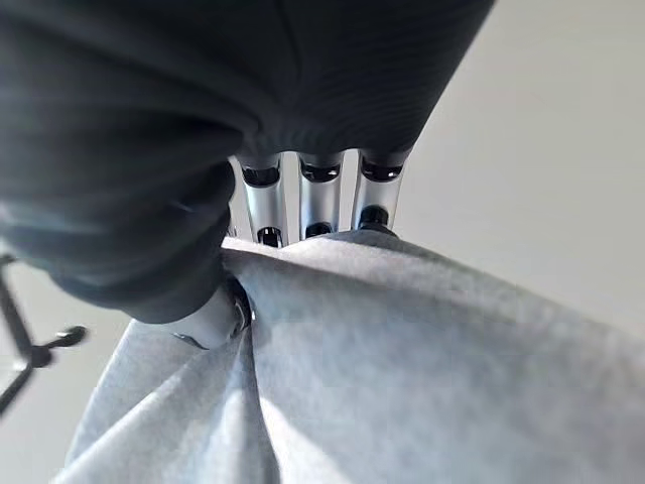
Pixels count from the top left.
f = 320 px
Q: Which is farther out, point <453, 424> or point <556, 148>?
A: point <556, 148>
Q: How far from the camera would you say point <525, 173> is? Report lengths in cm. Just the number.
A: 47.1
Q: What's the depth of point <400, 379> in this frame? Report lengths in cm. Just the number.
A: 8.6
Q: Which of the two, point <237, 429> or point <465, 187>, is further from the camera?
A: point <465, 187>
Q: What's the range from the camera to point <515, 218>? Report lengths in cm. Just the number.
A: 47.4
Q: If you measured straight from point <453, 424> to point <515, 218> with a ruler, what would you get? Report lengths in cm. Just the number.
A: 49.3
